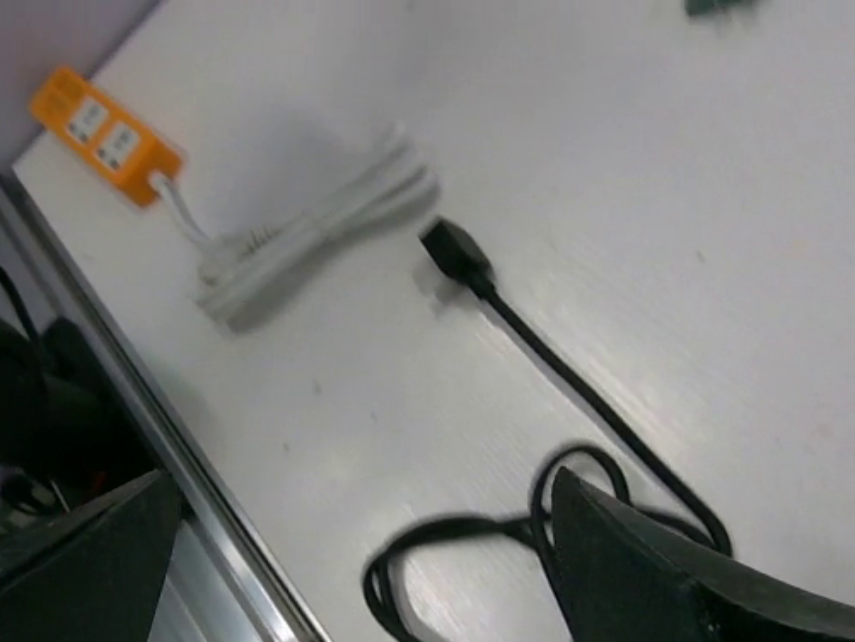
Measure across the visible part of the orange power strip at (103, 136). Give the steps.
True size ≈ 4.8 cm
Opposite edges: (84, 159), (125, 111)
Apparent size = √((125 - 84)² + (159 - 111)²) = 63 px
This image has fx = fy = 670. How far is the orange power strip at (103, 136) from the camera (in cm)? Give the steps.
Distance = focal length · true size / apparent size = 670 · 4.8 / 63 = 51.0 cm
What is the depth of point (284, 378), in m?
0.420
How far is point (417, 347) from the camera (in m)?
0.390
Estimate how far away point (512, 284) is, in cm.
37.7
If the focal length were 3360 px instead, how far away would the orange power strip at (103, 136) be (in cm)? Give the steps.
Distance = focal length · true size / apparent size = 3360 · 4.8 / 63 = 256.0 cm
